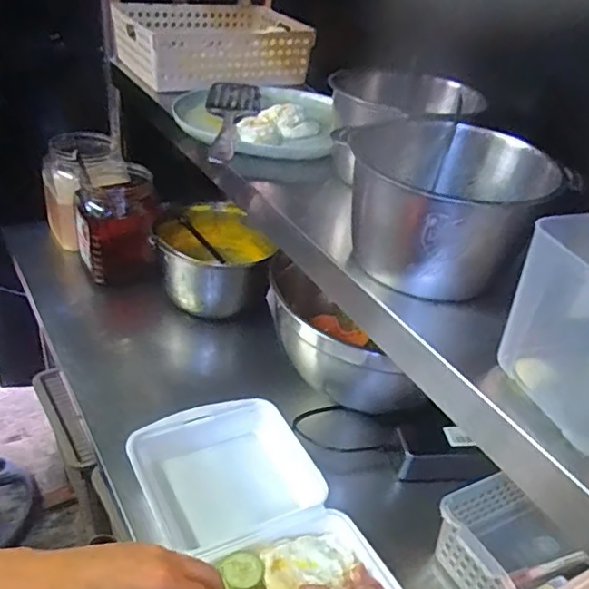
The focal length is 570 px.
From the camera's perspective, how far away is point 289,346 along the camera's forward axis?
774mm

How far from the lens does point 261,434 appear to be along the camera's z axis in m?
0.70

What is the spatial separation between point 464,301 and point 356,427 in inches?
12.58

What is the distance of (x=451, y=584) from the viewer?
1.963 feet

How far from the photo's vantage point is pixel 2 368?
5.042 ft

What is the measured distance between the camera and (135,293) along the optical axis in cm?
96.4

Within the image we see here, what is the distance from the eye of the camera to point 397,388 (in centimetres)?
70.3

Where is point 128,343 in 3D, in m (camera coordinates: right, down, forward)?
(-0.292, 0.088, 0.984)

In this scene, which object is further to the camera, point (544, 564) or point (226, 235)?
point (226, 235)

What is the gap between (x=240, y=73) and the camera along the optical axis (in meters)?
0.92

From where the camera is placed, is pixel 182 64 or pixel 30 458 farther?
pixel 30 458

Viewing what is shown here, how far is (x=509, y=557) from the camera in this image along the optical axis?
62.8 centimetres

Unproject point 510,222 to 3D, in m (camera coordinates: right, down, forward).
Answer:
(0.164, -0.053, 0.454)

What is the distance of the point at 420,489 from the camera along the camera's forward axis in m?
0.70

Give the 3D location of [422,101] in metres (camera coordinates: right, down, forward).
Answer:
(0.149, -0.225, 0.709)

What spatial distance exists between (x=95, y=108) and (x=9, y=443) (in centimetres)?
96.2

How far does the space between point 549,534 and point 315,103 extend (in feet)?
2.08

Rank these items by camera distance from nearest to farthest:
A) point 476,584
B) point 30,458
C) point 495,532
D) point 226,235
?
point 476,584
point 495,532
point 226,235
point 30,458

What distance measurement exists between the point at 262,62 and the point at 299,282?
1.174ft

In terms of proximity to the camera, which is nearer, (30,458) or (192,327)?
(192,327)

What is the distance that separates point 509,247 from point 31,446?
152.5 cm

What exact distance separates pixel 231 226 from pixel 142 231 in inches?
6.08

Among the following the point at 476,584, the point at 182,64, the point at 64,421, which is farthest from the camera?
the point at 64,421
